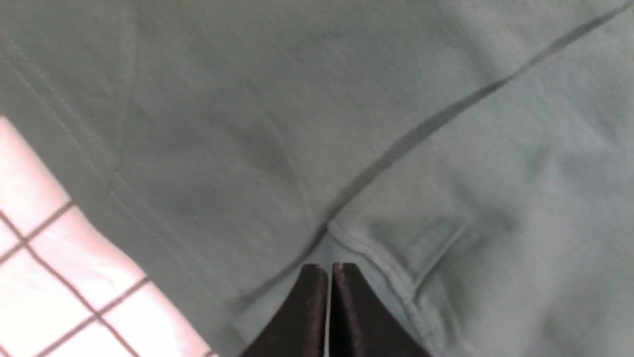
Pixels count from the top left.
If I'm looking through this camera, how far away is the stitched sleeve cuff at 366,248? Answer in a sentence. In camera coordinates, the stitched sleeve cuff at 366,248 has a depth of 170 mm.
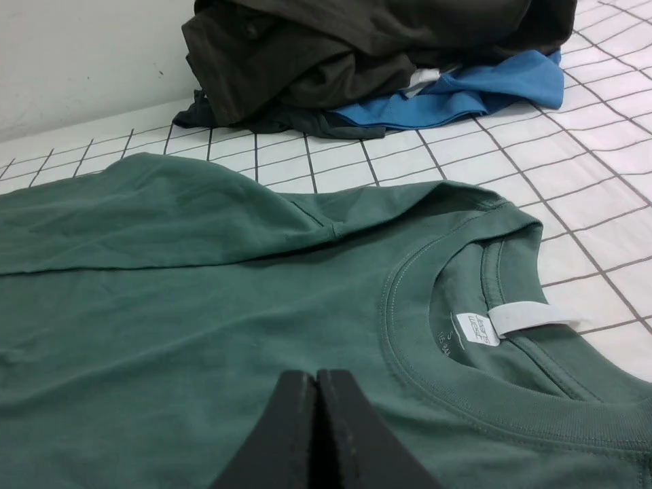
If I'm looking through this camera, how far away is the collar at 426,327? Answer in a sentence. In camera coordinates, the collar at 426,327 has a depth of 345 mm.
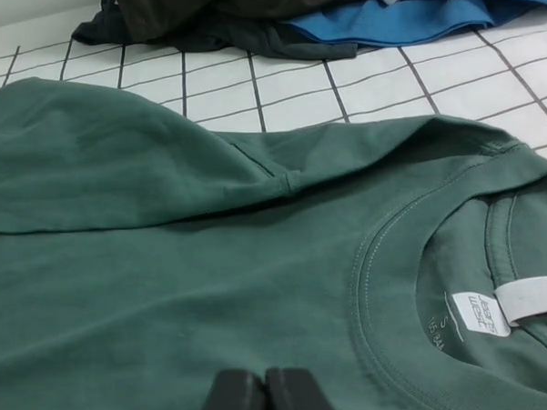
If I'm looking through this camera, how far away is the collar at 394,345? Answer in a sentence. In camera coordinates, the collar at 394,345 has a depth of 331 mm.
